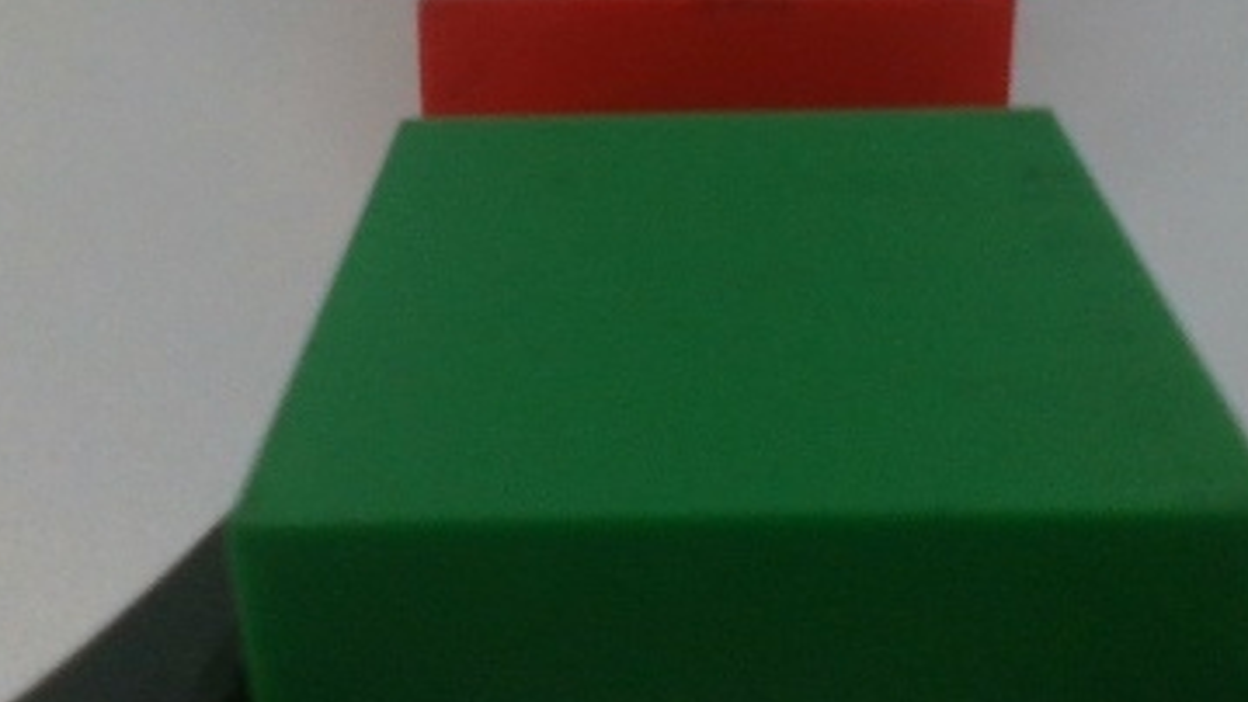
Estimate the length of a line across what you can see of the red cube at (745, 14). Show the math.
True span ≈ 5.1 cm
Edge pixels: (421, 18), (1012, 12)
Span in pixels = sqrt((1012 - 421)^2 + (18 - 12)^2) = 591 px
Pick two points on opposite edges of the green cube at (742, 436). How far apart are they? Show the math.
True span ≈ 5.3 cm
Edge pixels: (269, 436), (1239, 436)
Span in pixels = 1239 - 269 = 970 px
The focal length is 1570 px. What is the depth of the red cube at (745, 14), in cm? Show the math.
Distance from the camera = focal length * true span / span in pixels = 1570 * 5.1 / 591 = 13.5 cm
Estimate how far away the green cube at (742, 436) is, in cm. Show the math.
Distance from the camera = focal length * true span / span in pixels = 1570 * 5.3 / 970 = 8.6 cm
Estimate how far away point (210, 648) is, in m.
0.084
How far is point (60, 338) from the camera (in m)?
0.184
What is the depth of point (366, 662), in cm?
8.1
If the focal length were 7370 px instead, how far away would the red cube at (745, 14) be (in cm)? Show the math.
Distance from the camera = focal length * true span / span in pixels = 7370 * 5.1 / 591 = 63.6 cm
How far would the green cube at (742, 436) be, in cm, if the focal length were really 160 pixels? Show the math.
Distance from the camera = focal length * true span / span in pixels = 160 * 5.3 / 970 = 0.9 cm
